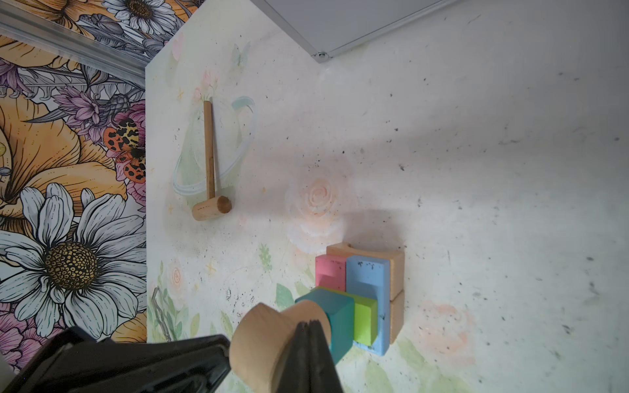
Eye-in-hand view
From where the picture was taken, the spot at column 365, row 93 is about 20.4 centimetres away.
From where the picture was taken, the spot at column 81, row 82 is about 50.2 centimetres away.
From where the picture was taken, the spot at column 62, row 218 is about 47.7 centimetres away.
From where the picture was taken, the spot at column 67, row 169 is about 48.5 centimetres away.
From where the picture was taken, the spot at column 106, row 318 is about 53.3 centimetres away.
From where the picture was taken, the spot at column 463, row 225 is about 15.9 centimetres away.
